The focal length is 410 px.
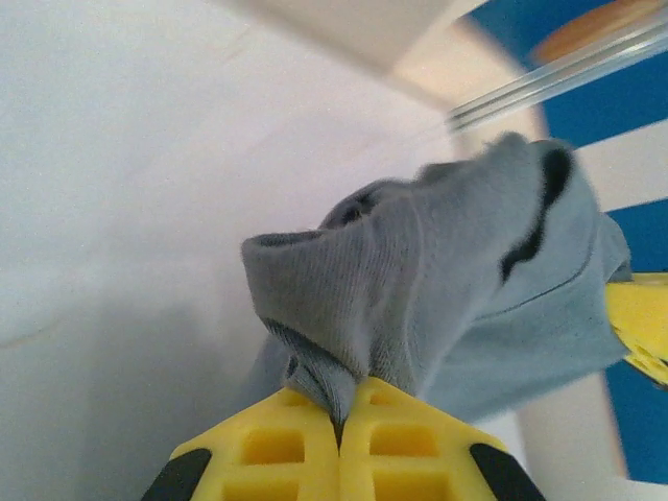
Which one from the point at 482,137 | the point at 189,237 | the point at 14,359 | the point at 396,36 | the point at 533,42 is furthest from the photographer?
the point at 482,137

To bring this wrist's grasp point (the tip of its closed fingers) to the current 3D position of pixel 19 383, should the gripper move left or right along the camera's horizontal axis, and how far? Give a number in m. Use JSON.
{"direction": "left", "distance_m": 0.166}

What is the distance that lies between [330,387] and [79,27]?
0.31 meters

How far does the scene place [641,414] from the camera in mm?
614

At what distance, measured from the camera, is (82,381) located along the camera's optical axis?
23.3 cm

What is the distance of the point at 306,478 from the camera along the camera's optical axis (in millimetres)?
57

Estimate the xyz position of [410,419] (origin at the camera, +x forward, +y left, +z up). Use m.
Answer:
(0.072, -0.013, -0.030)

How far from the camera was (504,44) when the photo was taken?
562 millimetres

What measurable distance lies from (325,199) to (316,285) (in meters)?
0.36

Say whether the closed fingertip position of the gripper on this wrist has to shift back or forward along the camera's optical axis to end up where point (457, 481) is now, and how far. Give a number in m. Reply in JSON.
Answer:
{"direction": "back", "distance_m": 0.037}

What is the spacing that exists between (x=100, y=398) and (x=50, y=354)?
3.8 cm

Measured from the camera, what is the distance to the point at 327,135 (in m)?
0.45

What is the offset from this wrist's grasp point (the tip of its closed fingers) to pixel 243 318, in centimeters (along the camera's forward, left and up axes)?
(22.9, 7.3, -1.9)

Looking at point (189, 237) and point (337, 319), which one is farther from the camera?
point (189, 237)

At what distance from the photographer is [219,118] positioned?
1.134 ft

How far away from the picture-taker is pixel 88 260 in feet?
0.81

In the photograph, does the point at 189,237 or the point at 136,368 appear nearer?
the point at 136,368

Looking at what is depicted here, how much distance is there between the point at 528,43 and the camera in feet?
1.87

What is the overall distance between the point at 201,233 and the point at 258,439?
0.26 meters

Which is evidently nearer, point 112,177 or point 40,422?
point 40,422

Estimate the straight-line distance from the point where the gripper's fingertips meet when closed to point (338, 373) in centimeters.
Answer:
1.9

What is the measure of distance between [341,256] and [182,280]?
24.1 cm

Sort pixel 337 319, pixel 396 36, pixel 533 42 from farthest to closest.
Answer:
pixel 533 42
pixel 396 36
pixel 337 319

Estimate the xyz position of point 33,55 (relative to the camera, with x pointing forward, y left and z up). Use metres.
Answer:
(0.248, 0.184, 0.119)

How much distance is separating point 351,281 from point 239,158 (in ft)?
0.99

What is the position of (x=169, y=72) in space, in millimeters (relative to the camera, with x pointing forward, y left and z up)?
(318, 129, 138)

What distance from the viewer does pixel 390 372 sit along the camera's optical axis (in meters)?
0.09
